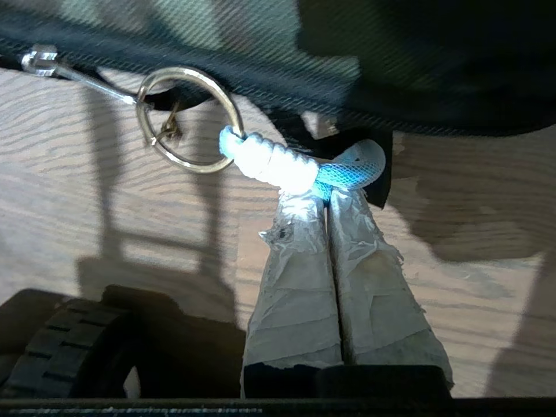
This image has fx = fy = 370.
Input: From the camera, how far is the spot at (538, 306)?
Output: About 11.8 in
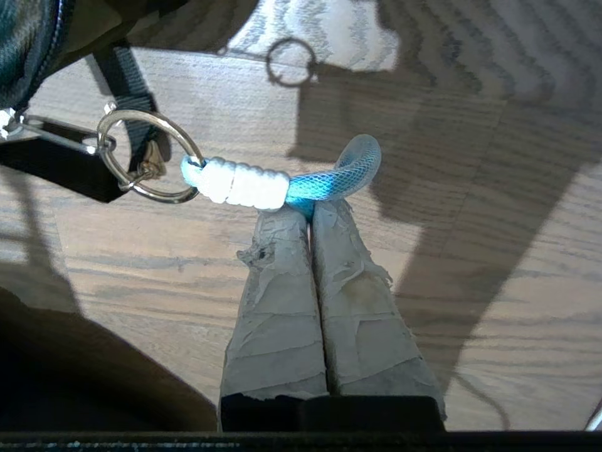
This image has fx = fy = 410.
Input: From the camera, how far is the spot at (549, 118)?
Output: About 10.8 in
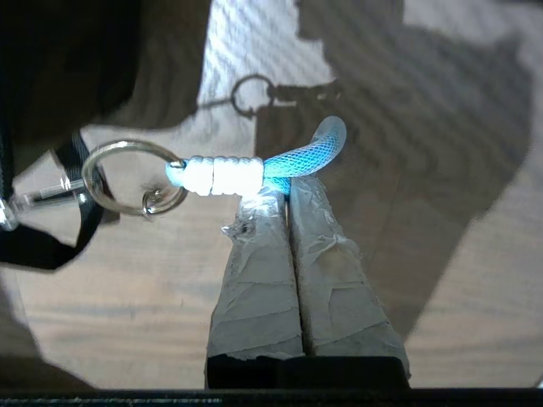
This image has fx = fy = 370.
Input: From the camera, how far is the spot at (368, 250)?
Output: About 12.5 in
